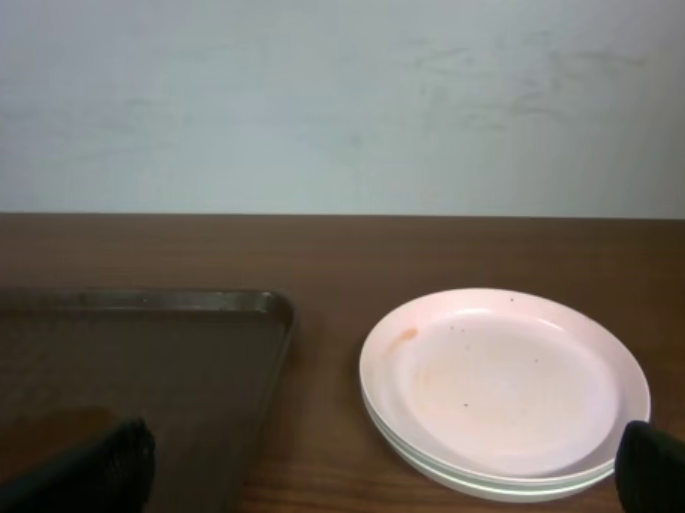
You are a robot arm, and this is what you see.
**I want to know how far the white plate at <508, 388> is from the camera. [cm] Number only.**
31.8

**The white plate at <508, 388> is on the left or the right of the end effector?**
right

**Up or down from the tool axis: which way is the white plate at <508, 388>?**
down

